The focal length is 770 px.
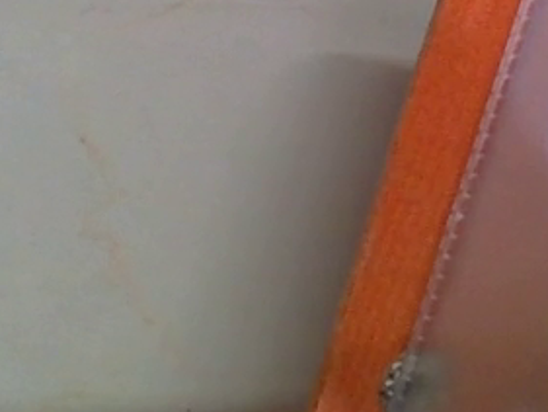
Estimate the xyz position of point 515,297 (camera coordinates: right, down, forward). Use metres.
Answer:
(0.028, 0.011, 0.090)

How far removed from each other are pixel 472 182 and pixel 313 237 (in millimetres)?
25

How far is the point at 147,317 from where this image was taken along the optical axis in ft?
0.326

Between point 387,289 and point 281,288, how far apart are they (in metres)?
0.021

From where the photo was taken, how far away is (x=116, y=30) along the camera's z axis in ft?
0.313

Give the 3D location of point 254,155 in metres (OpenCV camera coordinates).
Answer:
(-0.003, -0.007, 0.100)

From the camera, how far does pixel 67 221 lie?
9.7 cm

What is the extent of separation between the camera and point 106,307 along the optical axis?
9.8cm

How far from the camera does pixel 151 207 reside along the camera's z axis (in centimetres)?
9.8

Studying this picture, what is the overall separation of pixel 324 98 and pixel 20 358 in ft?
0.166

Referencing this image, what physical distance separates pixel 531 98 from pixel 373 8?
1.04 inches

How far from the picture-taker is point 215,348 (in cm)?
10.1

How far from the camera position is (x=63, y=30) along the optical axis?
94 millimetres

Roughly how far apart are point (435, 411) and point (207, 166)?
0.040 metres

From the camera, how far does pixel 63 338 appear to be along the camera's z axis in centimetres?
9.8

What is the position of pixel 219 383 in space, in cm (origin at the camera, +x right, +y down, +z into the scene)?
(-0.7, 2.3, 10.2)

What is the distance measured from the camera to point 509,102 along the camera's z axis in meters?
0.084

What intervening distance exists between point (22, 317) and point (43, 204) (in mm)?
14
